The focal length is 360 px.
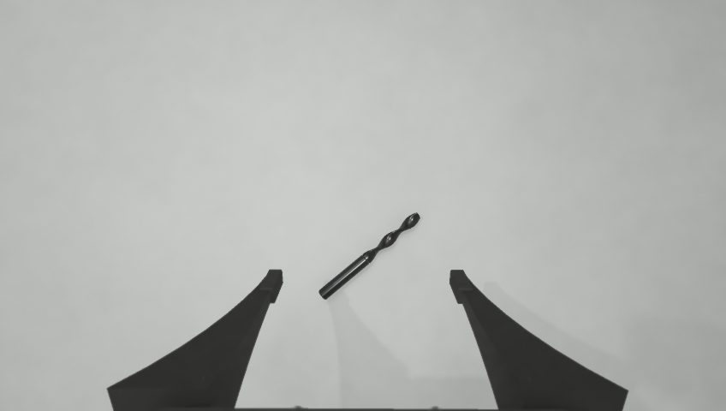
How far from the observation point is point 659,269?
0.23m

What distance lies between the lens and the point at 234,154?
0.22m

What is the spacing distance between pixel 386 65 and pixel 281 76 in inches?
2.58

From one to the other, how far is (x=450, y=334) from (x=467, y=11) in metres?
0.20

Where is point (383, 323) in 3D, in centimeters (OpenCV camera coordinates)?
(1.3, 7.1, 21.8)

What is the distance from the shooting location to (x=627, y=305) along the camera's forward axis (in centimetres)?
23.2

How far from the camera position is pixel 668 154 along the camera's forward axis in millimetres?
240

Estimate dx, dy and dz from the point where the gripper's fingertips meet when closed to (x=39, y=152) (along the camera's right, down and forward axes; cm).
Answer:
(-18.6, -6.3, 3.6)

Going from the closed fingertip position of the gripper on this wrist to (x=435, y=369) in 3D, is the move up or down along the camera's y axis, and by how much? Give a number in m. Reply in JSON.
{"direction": "down", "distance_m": 0.065}

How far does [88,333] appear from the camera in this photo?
0.670ft

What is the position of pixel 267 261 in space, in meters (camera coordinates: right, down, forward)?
(-0.056, 0.033, 0.215)

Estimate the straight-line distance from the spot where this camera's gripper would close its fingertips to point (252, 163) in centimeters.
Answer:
10.0

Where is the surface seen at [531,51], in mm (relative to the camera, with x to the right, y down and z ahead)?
(109, -100, 237)

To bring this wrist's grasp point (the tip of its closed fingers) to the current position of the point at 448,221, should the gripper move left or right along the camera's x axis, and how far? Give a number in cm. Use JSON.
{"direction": "right", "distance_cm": 5.1}

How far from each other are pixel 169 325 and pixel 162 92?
0.14 metres

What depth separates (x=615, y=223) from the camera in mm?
234

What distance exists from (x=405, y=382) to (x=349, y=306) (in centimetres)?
5.6

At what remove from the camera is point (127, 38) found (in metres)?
0.22

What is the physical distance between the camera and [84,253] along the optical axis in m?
0.21

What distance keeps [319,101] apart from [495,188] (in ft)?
0.40

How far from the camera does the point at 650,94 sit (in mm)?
242

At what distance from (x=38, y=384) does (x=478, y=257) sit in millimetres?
260
